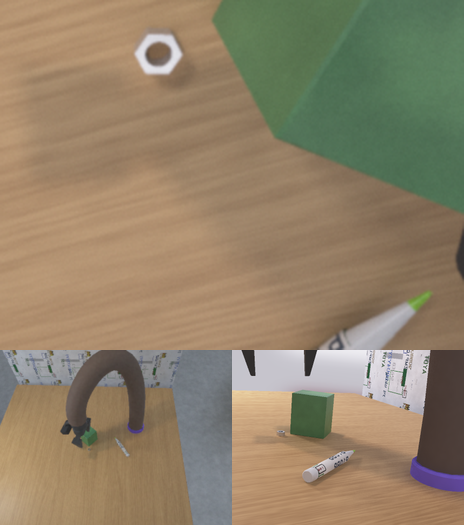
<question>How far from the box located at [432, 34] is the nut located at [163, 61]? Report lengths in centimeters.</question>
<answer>9.1</answer>
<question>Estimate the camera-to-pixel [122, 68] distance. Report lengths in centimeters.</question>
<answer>18.8</answer>
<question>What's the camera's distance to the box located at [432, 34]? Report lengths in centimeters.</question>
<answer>11.7</answer>
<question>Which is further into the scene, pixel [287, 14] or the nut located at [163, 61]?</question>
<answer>nut located at [163, 61]</answer>
